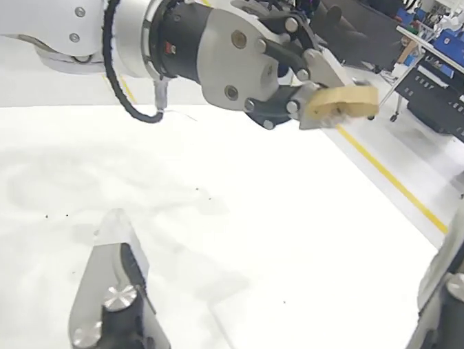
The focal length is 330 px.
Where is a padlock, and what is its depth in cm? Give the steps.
Location: (345, 101)
Edges: (308, 103), (377, 99)
Size in the image = sqrt((377 - 308)^2 + (103 - 99)^2) = 69 px
Real size: about 4.7 cm
Depth = focal length * real size / size in the image = 330 * 4.7 / 69 = 22.5 cm
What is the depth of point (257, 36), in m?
0.226
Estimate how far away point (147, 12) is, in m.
0.240
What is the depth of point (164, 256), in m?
0.373
